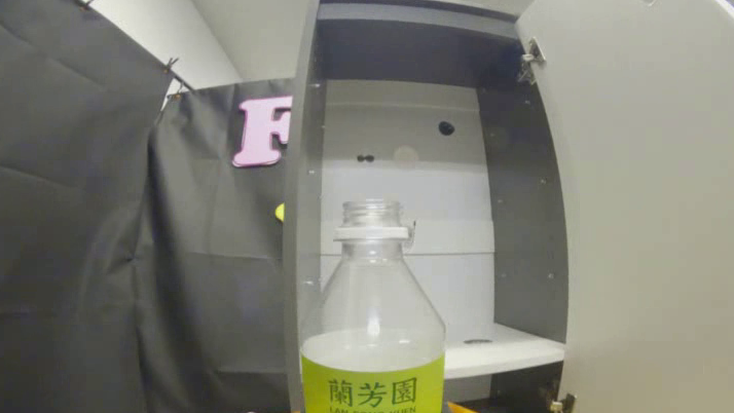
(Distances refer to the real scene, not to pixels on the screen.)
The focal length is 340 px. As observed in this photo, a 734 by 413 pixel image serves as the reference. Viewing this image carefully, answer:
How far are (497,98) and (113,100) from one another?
1.218 meters

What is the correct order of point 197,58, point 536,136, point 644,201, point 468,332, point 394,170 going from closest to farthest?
point 644,201 → point 536,136 → point 468,332 → point 394,170 → point 197,58

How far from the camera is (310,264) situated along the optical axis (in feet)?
1.478

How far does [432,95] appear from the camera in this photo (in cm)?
76.1

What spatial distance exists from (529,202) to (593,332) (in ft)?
0.923

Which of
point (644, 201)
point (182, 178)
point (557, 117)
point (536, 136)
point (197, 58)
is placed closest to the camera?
point (644, 201)

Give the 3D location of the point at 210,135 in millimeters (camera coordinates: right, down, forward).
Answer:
(-597, -324, 1133)

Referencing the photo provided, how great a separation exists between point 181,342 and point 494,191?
986mm

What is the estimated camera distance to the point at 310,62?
42.9 centimetres

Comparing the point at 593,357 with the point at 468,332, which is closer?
the point at 593,357

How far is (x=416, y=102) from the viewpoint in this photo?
75.1cm

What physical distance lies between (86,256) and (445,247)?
0.973 m

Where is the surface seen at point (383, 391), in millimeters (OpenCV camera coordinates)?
(6, 68, 90)

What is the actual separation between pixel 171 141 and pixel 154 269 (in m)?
0.572

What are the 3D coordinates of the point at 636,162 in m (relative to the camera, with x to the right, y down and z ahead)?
(0.292, -0.063, 0.265)

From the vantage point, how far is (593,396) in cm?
25.8

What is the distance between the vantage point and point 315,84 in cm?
48.5

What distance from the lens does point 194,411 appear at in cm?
72.7

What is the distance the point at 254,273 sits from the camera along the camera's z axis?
0.911 metres

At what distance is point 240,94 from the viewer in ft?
4.096

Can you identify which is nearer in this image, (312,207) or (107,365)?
(312,207)

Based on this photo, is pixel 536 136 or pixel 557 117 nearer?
pixel 557 117

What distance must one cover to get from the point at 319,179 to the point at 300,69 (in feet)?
0.860
